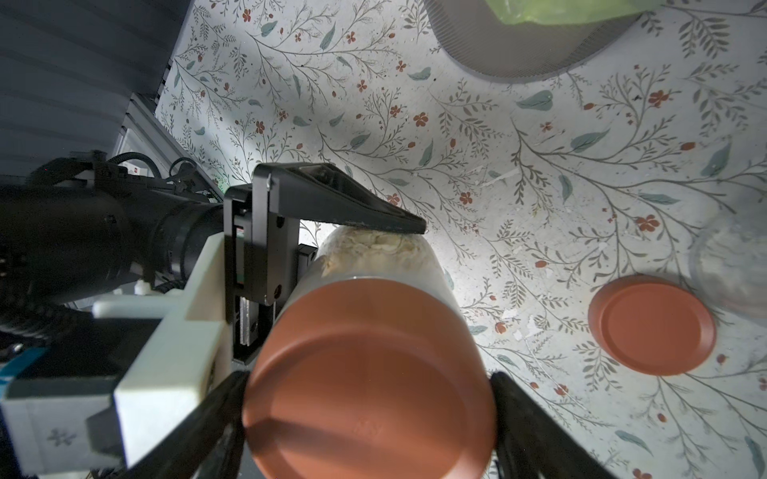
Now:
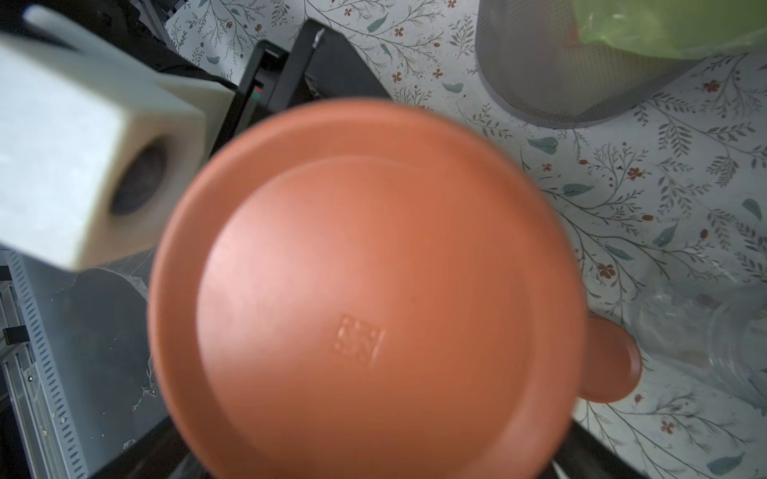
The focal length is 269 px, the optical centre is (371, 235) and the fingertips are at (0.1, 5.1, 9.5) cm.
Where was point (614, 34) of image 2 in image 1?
[536, 13]
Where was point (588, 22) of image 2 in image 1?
[506, 9]
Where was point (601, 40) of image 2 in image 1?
[528, 20]
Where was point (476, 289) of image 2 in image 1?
out of view
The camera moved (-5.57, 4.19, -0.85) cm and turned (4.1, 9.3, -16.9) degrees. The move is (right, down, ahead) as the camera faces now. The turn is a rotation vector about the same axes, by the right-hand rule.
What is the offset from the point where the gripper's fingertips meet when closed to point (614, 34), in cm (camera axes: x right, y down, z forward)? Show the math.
In image 1: (536, 13)
Lens distortion: small
Without the rotation = (536, 13) rotated by (-4.1, -9.3, 16.9) degrees = (521, 104)
Disparity in x = 521 - 614 = -93 px
Pixels from centre = 521 - 371 = 150 px
Depth = (focal length · move right - pixels from centre · move ahead) / disparity = (269 · (-5.57) - 150 · (-0.85)) / (-93) = (-1498.33 - (-127.5)) / (-93) = -1370.83 / (-93) = 14.7 cm
Right of the camera ≈ 13.3 cm
Down from the camera ≈ -10.3 cm
From the fingertips = (right, down, depth) - fingertips = (13.3, -10.3, 14.7) - (0.1, 5.1, 9.5) = (13.2, -15.4, 5.2) cm
Would the fingertips close on that exact spot? no
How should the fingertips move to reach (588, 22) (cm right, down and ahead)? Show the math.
In image 1: (506, 9)
Lens distortion: small
Without the rotation = (506, 9) rotated by (-4.1, -9.3, 16.9) degrees = (499, 91)
Disparity in x = 499 - 588 = -89 px
Pixels from centre = 499 - 371 = 128 px
Depth = (focal length · move right - pixels from centre · move ahead) / disparity = (269 · (-5.57) - 128 · (-0.85)) / (-89) = (-1498.33 - (-108.8)) / (-89) = -1389.53 / (-89) = 15.6 cm
Right of the camera ≈ 12.6 cm
Down from the camera ≈ -11.5 cm
From the fingertips = (right, down, depth) - fingertips = (12.6, -11.5, 15.6) - (0.1, 5.1, 9.5) = (12.5, -16.6, 6.1) cm
Would the fingertips close on that exact spot? no
